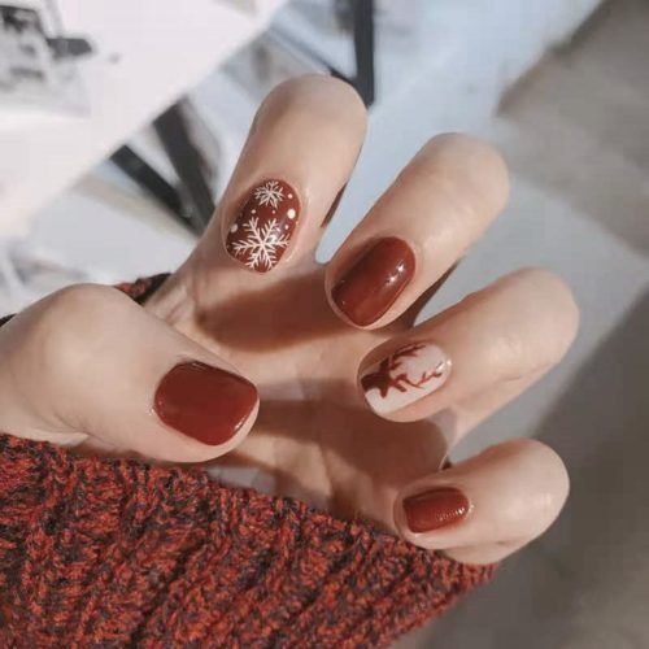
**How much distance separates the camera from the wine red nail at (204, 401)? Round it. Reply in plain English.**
It's roughly 7 in from the lens.

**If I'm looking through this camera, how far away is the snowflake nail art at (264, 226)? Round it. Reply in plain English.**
Somewhere near 7 in.

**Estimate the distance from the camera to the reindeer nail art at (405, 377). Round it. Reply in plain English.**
Estimated at 7 in.

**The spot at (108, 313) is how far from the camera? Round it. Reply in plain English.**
7 in, roughly.

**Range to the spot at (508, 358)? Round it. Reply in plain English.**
Somewhere near 8 in.

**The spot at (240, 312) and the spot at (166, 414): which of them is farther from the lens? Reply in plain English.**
The spot at (240, 312) is more distant.

